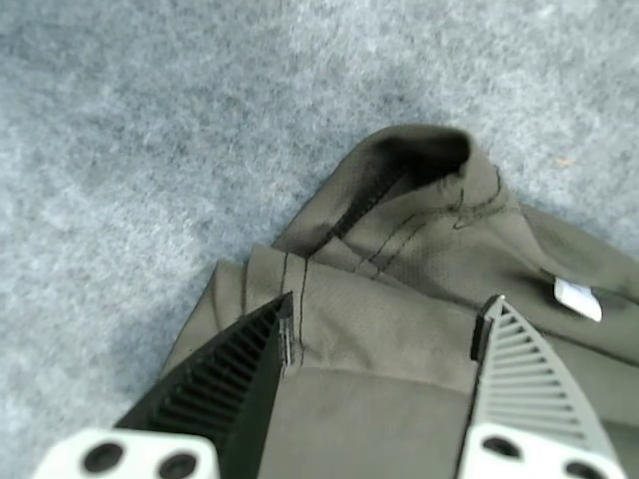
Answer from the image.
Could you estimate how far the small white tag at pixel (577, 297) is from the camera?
14.5 centimetres.

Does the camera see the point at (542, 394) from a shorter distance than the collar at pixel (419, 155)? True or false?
True.

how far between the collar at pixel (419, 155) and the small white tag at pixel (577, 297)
6.9 centimetres.

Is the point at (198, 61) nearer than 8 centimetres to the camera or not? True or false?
False.

